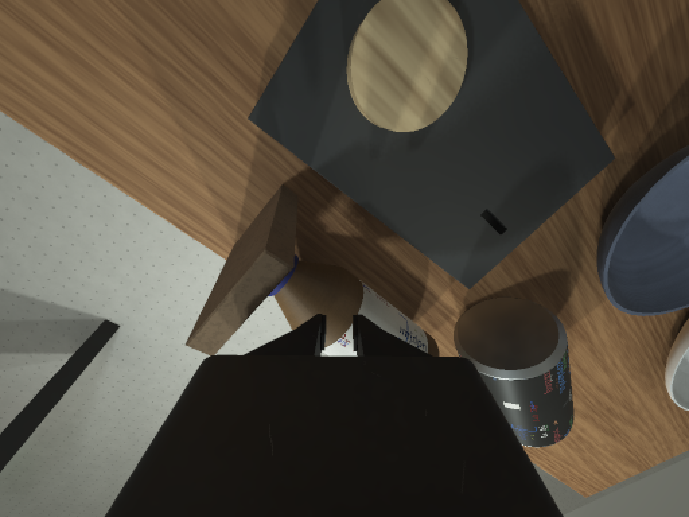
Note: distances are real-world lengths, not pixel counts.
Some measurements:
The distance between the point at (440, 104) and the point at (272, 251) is 10.7 centimetres.
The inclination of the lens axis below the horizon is 60 degrees.
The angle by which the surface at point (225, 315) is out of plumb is 90 degrees.
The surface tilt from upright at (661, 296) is 33 degrees.
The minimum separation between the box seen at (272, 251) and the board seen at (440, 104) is 2.1 centimetres.
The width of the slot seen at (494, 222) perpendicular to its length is 0.6 centimetres.
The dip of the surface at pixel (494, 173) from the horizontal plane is 0 degrees.
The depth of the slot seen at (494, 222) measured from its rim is 1.1 centimetres.
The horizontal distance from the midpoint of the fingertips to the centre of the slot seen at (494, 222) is 11.3 centimetres.
